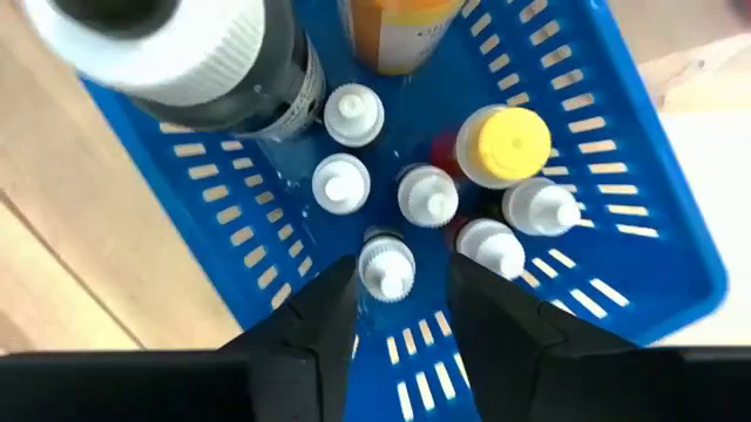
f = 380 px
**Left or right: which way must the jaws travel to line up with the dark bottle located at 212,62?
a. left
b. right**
a. left

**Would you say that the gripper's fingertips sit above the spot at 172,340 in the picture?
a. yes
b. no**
a. yes

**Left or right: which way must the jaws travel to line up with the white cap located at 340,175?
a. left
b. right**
a. left

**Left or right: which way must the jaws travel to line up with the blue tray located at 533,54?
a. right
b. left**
a. right

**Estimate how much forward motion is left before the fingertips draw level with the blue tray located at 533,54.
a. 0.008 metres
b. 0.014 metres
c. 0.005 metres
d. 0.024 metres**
d. 0.024 metres

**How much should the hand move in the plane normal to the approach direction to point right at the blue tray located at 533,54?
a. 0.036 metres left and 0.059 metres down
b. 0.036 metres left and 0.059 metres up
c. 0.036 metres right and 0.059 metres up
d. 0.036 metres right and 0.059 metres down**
c. 0.036 metres right and 0.059 metres up

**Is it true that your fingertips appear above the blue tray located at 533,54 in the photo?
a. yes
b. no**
b. no

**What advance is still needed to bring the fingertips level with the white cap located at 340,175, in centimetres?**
0.5 centimetres

